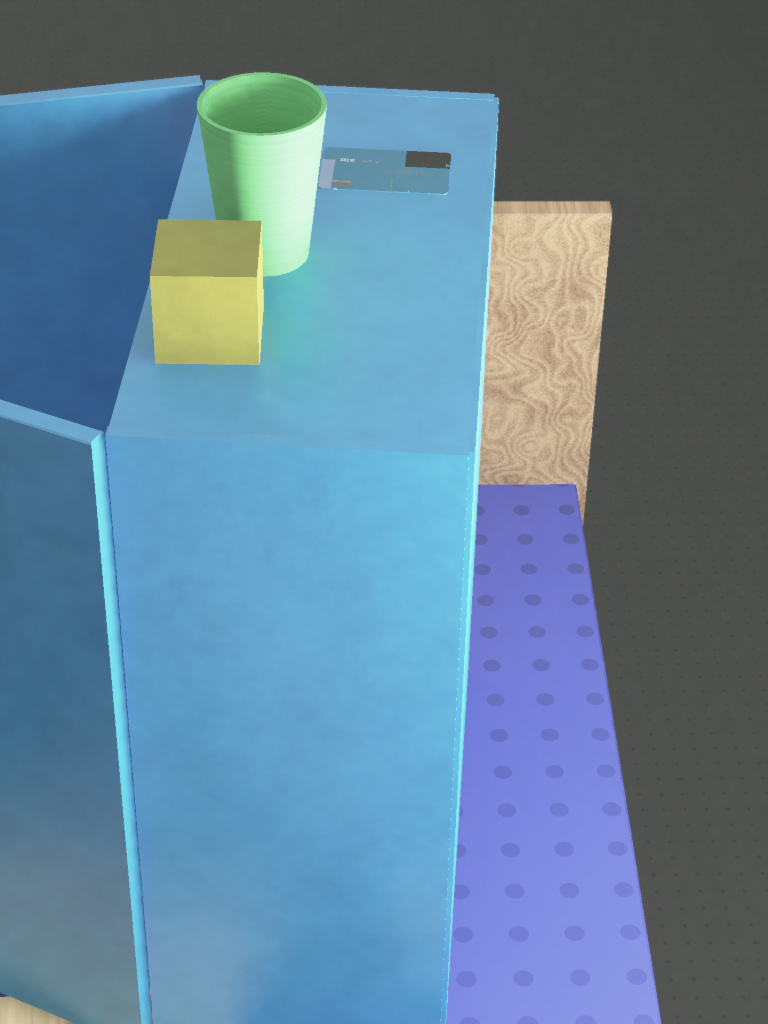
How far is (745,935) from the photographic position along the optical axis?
259.7cm

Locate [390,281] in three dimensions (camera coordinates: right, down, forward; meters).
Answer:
(0.004, -0.143, 1.369)

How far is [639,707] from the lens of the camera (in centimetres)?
289.3

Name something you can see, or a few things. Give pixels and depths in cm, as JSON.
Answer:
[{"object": "card", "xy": [385, 171], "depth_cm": 147.1}, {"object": "cube", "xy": [207, 292], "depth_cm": 126.5}]

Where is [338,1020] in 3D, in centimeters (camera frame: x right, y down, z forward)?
(-3.2, 36.0, 155.7)

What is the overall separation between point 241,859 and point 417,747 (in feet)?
0.531

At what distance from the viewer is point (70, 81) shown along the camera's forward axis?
419.3 cm

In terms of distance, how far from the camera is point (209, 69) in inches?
166.86

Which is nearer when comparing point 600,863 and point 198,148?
point 198,148

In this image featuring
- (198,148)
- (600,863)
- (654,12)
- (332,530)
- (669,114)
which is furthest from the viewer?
(654,12)

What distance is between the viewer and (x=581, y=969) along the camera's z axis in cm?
165.2

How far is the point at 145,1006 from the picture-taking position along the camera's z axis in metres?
1.560

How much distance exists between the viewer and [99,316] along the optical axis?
1.664 metres

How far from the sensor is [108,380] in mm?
1702

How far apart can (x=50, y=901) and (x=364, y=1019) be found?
23.6 cm

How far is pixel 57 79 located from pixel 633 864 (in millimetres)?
2821

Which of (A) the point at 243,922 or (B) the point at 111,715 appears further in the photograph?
(A) the point at 243,922

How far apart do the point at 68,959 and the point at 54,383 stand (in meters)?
0.438
